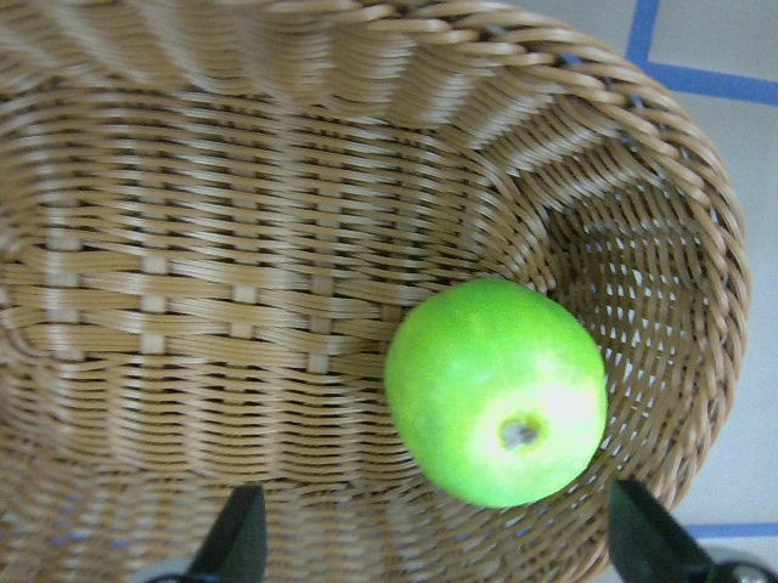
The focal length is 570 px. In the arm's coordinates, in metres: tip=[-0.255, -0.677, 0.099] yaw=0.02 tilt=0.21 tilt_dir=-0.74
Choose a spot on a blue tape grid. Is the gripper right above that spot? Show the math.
Blue tape grid: at (676, 78)
Where the gripper would land: (402, 414)
Error right in the image ≈ 0.130 m
Error up in the image ≈ 0.121 m
Image right, in the arm's axes = (cos(yaw), sin(yaw)) = (cos(0.02), sin(0.02)) = (1.000, 0.020)
Image up, in the arm's axes = (-sin(yaw), cos(yaw)) = (-0.020, 1.000)
Move = error right · image right + error up · image up = 0.130 · (1.000, 0.020) + 0.121 · (-0.020, 1.000) = (0.128, 0.124) m
Target = tip + move = (-0.255, -0.677) + (0.128, 0.124) = (-0.127, -0.553) m
Length of the move = √(0.128² + 0.124²) = 0.178 m
Lined up (within 0.02 m)? 0.178 ≥ 0.02, so no
